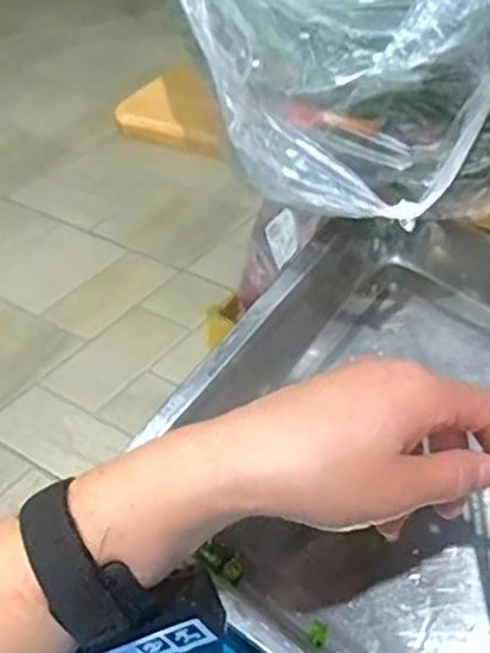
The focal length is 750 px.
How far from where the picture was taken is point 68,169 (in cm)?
203.1

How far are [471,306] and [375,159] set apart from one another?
0.444 ft

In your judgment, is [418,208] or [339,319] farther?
[339,319]

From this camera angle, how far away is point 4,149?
2.099m

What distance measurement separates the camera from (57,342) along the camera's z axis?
4.756 feet

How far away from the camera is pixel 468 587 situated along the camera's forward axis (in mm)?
401

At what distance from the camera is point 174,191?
1933mm

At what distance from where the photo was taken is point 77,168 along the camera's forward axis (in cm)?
203.8

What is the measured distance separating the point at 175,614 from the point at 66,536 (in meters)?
0.073

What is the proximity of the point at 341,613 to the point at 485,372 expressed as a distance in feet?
0.585

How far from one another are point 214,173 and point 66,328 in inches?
25.10

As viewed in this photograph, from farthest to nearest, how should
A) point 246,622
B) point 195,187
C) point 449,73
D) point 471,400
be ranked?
point 195,187 → point 449,73 → point 246,622 → point 471,400

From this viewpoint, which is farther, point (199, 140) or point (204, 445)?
point (199, 140)

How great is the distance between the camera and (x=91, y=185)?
1975mm

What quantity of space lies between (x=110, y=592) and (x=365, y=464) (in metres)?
0.112

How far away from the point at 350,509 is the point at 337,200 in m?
0.192

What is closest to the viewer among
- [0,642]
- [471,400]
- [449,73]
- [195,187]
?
[0,642]

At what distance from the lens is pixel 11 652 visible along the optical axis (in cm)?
28.1

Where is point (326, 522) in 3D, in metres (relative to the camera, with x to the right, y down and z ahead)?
(0.032, 0.078, 0.292)

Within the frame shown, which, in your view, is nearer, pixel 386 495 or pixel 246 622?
pixel 386 495

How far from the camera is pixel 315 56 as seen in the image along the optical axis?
16.24 inches

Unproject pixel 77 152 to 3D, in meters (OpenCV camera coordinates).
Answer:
(-0.453, -0.458, 2.094)

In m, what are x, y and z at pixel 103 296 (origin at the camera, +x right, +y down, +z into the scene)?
(-0.294, -0.057, 1.571)
